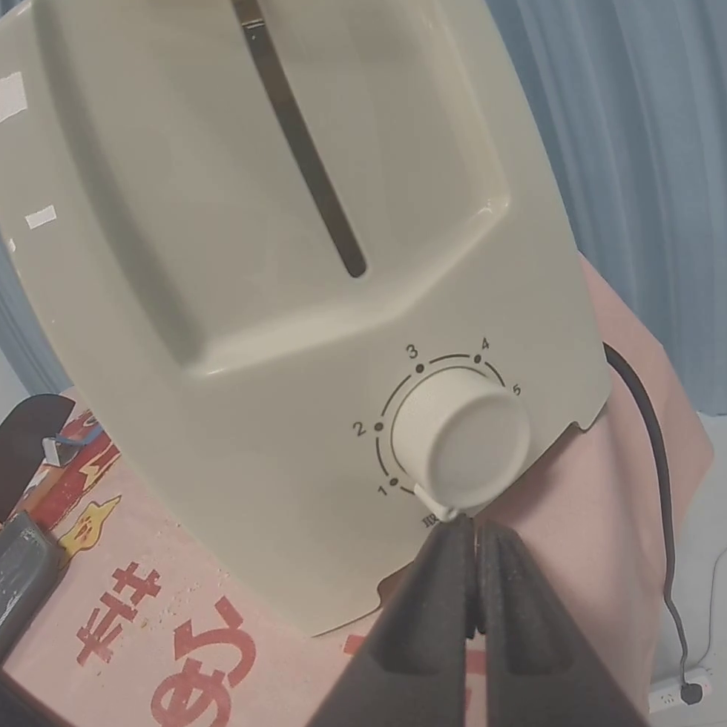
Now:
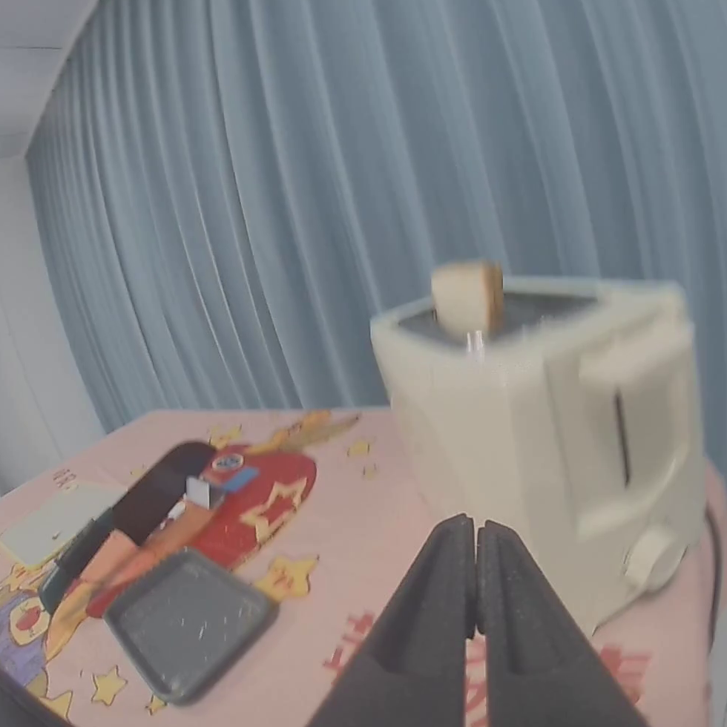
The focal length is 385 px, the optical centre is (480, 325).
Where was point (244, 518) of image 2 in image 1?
[82, 471]
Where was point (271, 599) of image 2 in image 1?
[64, 554]
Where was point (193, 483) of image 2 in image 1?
[48, 443]
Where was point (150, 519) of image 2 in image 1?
[13, 490]
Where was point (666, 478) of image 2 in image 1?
[457, 253]
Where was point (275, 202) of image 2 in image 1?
hidden
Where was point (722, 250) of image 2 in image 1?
[644, 111]
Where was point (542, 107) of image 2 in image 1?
out of view
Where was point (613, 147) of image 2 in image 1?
[508, 9]
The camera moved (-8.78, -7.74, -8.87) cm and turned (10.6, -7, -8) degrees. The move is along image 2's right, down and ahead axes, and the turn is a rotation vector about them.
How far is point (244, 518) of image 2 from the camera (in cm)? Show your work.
In image 1: (82, 471)
Lens distortion: too large to triangulate
Depth by eye: about 33.1 cm
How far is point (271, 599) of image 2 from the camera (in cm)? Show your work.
In image 1: (64, 554)
Lens distortion: too large to triangulate
Depth by eye: about 22.2 cm
